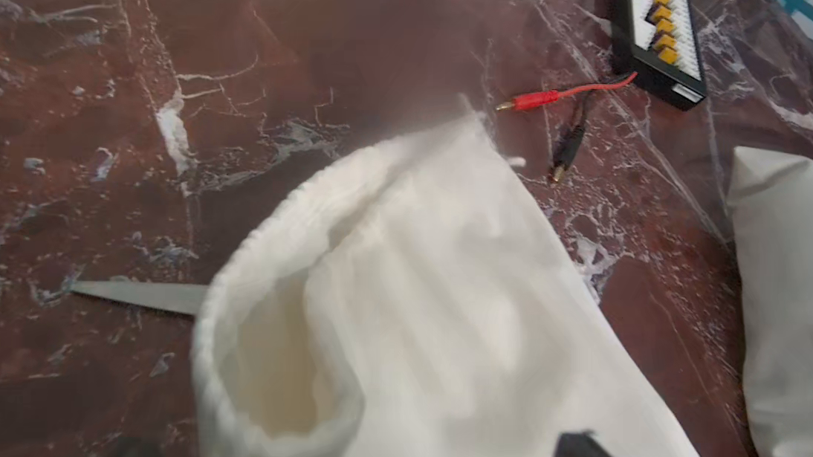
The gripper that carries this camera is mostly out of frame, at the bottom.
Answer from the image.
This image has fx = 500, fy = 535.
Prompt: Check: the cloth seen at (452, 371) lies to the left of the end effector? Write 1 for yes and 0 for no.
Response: 0

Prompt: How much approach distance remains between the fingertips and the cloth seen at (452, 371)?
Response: approximately 53 mm

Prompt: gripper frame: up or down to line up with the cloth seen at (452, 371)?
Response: down

